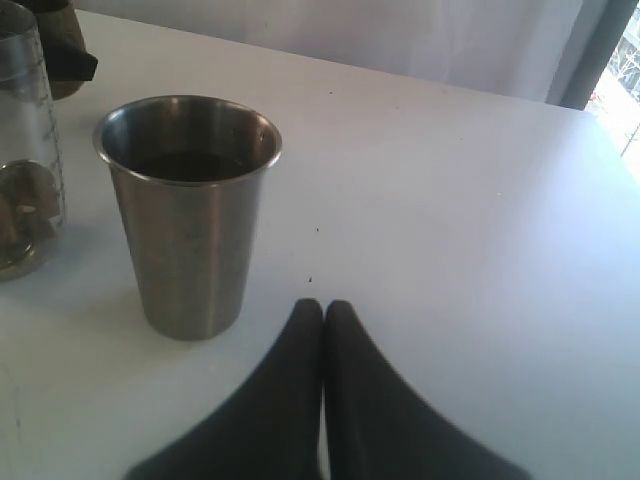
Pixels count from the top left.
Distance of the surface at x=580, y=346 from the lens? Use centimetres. The depth is 33.2 cm.
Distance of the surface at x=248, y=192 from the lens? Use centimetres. The depth is 23.3 cm.
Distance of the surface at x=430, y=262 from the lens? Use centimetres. The depth is 38.2 cm.
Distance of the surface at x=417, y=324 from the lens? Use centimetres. The depth is 32.9 cm.
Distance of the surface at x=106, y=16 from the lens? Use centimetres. The depth is 74.7 cm.
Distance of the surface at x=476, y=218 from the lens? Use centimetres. The depth is 44.0 cm.
